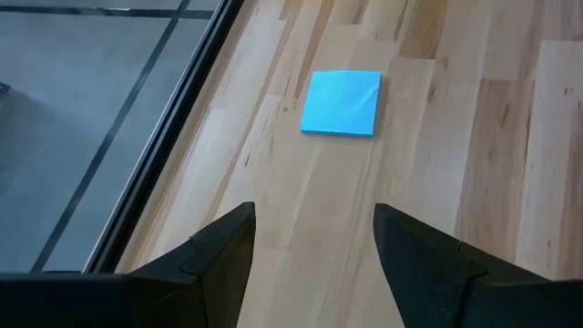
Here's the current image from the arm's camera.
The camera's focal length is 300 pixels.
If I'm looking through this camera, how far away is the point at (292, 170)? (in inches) 12.0in.
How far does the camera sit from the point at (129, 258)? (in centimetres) 32.3cm.
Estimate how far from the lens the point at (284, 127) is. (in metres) 0.329m.
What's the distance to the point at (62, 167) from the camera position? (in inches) 68.3in.
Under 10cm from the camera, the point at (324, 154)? No.
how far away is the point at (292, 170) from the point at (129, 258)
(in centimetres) 20.5cm.
